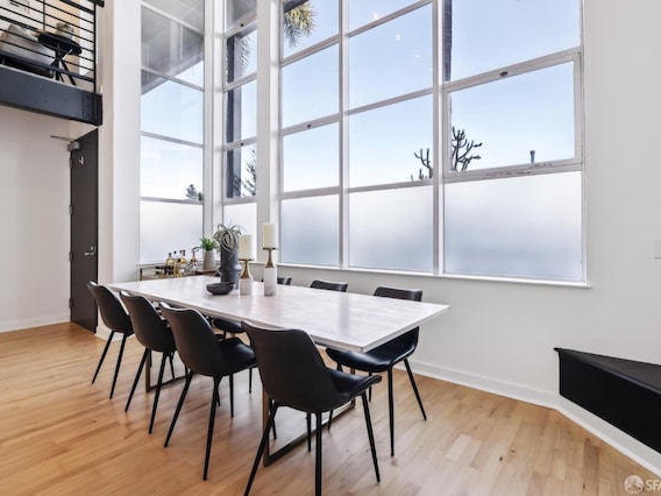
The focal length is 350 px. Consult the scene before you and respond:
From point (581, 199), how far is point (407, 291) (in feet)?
4.50

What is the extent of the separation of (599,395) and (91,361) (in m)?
4.18

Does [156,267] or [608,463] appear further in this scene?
[156,267]

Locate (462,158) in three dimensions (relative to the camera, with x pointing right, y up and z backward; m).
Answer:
(1.15, 0.77, -3.03)

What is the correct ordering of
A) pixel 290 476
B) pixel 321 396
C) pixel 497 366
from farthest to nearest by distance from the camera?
pixel 497 366, pixel 290 476, pixel 321 396

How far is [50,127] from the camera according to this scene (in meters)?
4.78

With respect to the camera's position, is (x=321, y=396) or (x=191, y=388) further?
(x=191, y=388)

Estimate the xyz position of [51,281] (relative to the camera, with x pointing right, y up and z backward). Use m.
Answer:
(-3.85, -0.46, -4.82)

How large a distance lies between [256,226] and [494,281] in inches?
124

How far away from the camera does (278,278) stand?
356 centimetres

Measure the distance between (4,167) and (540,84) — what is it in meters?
6.00

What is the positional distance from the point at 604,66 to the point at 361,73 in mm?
2241

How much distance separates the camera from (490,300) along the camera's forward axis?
2734 millimetres

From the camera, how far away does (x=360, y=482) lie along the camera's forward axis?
172 centimetres

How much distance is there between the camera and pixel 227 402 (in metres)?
2.58

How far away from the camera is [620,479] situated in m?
1.73

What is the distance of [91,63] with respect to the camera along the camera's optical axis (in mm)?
4562

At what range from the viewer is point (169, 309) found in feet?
6.01

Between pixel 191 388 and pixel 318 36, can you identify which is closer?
pixel 191 388

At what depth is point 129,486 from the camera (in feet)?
5.53

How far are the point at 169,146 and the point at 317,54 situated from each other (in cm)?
235

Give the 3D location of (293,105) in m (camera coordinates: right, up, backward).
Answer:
(-0.47, 1.82, -4.45)

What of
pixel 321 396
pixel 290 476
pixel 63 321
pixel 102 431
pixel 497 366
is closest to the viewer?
pixel 321 396
